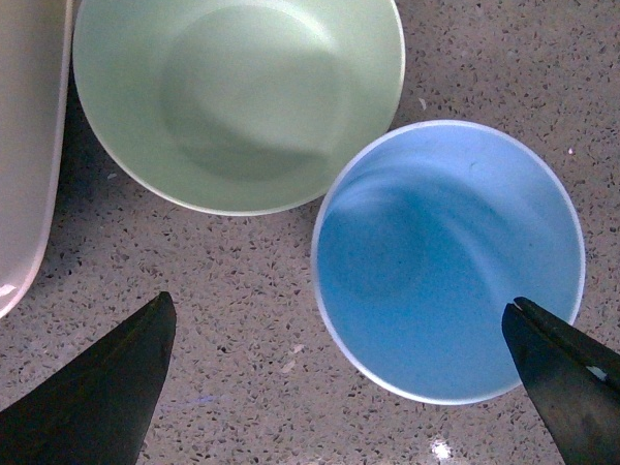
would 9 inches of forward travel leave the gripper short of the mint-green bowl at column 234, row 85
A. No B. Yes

A. No

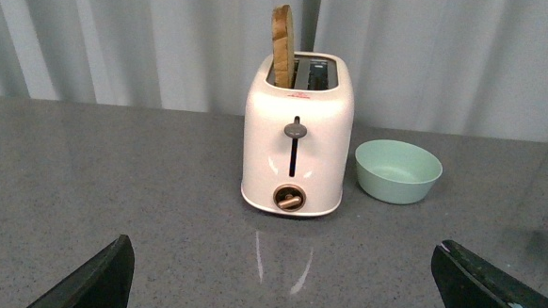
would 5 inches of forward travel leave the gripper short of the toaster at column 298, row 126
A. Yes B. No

A. Yes

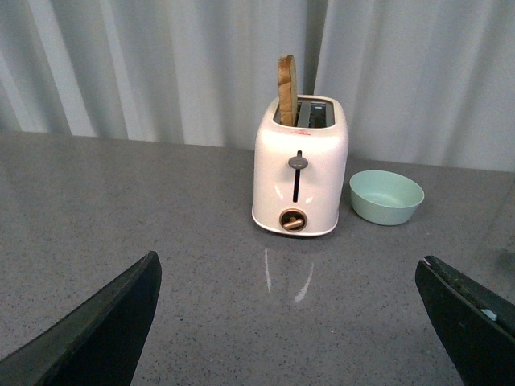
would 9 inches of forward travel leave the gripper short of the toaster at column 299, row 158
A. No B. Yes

B. Yes

